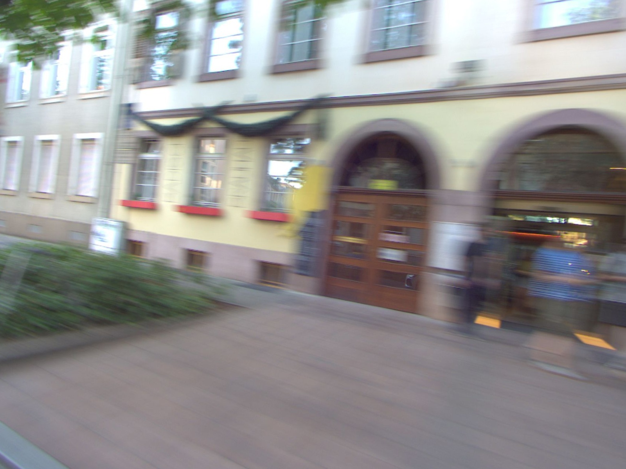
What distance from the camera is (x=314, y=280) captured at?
8.78 m

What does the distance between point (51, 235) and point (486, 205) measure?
14035 millimetres

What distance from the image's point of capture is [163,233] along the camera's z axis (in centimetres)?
1106

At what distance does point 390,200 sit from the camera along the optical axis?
8429 mm

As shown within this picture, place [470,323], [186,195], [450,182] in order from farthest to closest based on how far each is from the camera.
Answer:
[186,195]
[450,182]
[470,323]

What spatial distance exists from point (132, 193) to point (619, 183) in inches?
504

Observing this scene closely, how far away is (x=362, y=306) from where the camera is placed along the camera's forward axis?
8.22m

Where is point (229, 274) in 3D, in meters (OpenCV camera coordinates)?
(-2.16, 1.00, 9.85)

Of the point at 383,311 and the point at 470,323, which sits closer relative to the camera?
the point at 470,323

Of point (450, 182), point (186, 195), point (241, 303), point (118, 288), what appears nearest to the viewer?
point (118, 288)

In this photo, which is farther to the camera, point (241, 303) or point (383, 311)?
point (383, 311)

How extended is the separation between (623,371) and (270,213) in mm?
6818

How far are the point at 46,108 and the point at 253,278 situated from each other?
1121 centimetres

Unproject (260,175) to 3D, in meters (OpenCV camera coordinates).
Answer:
(-1.31, -1.42, 9.64)

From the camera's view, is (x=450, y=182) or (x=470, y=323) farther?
(x=450, y=182)

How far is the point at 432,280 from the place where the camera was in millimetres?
7637

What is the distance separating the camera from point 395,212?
35.6ft

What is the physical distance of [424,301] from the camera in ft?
26.0

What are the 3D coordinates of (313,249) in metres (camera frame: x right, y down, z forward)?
(0.01, 0.32, 8.77)

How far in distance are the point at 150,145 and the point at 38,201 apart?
217 inches

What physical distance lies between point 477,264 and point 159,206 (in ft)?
28.8

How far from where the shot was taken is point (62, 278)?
5.10 metres

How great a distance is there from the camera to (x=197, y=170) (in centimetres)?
1082
